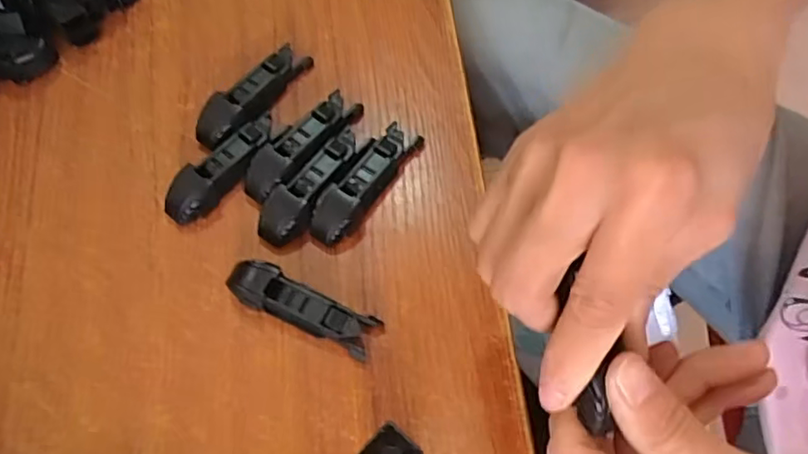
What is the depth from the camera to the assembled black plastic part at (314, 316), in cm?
27.2
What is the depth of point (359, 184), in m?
0.290
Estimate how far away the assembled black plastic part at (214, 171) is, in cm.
30.0
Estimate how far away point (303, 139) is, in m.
0.299
